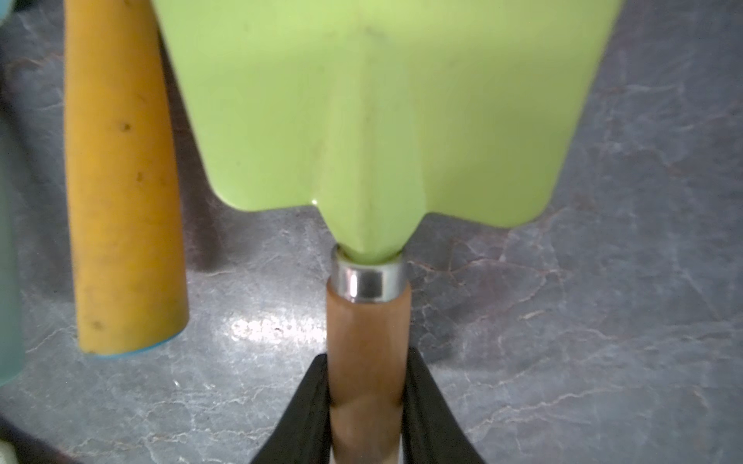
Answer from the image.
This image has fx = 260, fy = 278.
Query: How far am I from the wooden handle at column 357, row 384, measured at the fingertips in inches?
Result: Around 1.1 in.
